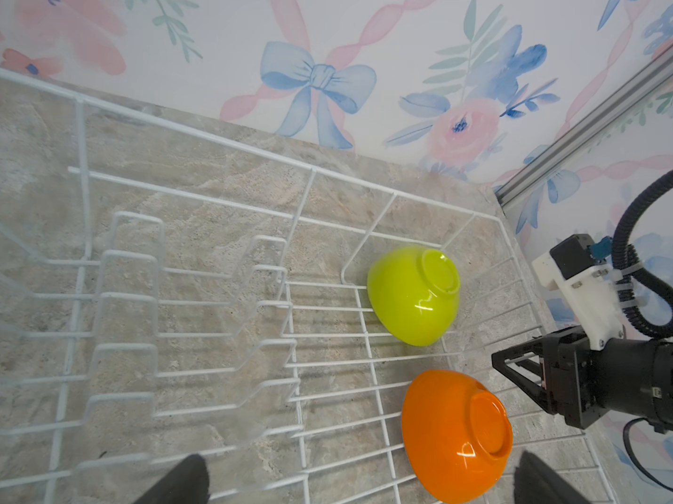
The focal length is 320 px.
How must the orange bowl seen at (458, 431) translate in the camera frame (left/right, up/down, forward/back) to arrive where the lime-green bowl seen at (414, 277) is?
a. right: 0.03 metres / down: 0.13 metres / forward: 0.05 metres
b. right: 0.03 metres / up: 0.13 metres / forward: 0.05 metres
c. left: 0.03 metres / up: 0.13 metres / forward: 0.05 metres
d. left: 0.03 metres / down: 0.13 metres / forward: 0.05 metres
c
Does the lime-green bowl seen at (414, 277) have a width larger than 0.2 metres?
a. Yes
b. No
b
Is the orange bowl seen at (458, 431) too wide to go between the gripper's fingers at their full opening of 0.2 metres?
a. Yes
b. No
b
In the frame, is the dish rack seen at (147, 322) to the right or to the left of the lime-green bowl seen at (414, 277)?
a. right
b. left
b
